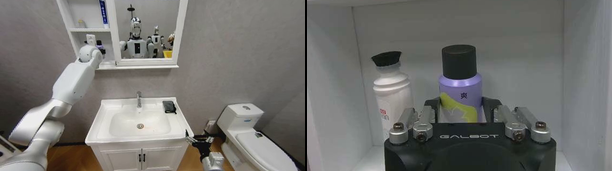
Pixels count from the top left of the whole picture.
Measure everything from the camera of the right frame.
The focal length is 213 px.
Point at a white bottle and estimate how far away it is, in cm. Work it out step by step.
Pixel: (391, 96)
Edges: (376, 98), (411, 91)
Span in pixels = sqrt((411 - 376)^2 + (98 - 91)^2) = 36 px
Physical span: about 3.6 cm
Distance from the camera = focal length * physical span / span in pixels = 213 * 3.6 / 36 = 21.3 cm
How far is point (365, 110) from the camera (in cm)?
29.0
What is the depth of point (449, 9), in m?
0.255
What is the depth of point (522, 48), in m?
0.250
